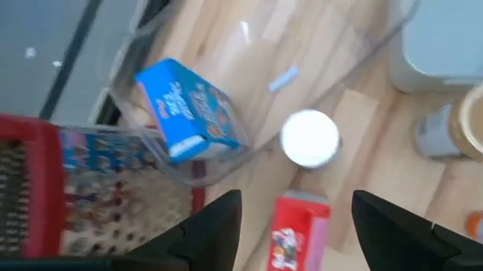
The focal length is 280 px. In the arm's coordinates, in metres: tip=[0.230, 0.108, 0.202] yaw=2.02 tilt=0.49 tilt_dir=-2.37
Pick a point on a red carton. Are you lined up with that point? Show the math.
Red carton: at (302, 209)
Going straight down, the gripper lands at: (310, 196)
Gap right in the image: about -0.005 m
Gap up in the image: about -0.009 m
Image right, in the arm's axes = (cos(yaw), sin(yaw)) = (cos(2.02), sin(2.02)) = (-0.434, 0.901)
Image up, in the arm's axes = (-sin(yaw), cos(yaw)) = (-0.901, -0.434)
Move = gap right * image right + gap up * image up = -0.005 * (-0.434, 0.901) + (-0.009) * (-0.901, -0.434) = (0.010, -0.001) m
New position = tip + move = (0.230, 0.108) + (0.010, -0.001) = (0.240, 0.107) m
Length of the move = sqrt(0.010^2 + (-0.001)^2) = 0.010 m
Lined up (within 0.02 m)? 0.010 < 0.02, so yes
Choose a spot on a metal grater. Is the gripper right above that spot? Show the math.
Metal grater: at (13, 176)
Going straight down, the gripper lands at: (310, 196)
Gap right in the image: about -0.169 m
Gap up in the image: about 0.014 m
Image right, in the arm's axes = (cos(yaw), sin(yaw)) = (cos(2.02), sin(2.02)) = (-0.434, 0.901)
Image up, in the arm's axes = (-sin(yaw), cos(yaw)) = (-0.901, -0.434)
Move = gap right * image right + gap up * image up = -0.169 * (-0.434, 0.901) + 0.014 * (-0.901, -0.434) = (0.061, -0.158) m
New position = tip + move = (0.230, 0.108) + (0.061, -0.158) = (0.291, -0.050) m
Length of the move = sqrt(0.061^2 + (-0.158)^2) = 0.169 m
Lined up (within 0.02 m)? 0.169 >= 0.02, so no
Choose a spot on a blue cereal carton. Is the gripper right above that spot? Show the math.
Blue cereal carton: at (188, 103)
Going straight down, the gripper lands at: (310, 196)
Gap right in the image: about -0.092 m
Gap up in the image: about 0.073 m
Image right, in the arm's axes = (cos(yaw), sin(yaw)) = (cos(2.02), sin(2.02)) = (-0.434, 0.901)
Image up, in the arm's axes = (-sin(yaw), cos(yaw)) = (-0.901, -0.434)
Move = gap right * image right + gap up * image up = -0.092 * (-0.434, 0.901) + 0.073 * (-0.901, -0.434) = (-0.026, -0.115) m
New position = tip + move = (0.230, 0.108) + (-0.026, -0.115) = (0.204, -0.007) m
Length of the move = sqrt((-0.026)^2 + (-0.115)^2) = 0.118 m
Lined up (within 0.02 m)? 0.118 >= 0.02, so no
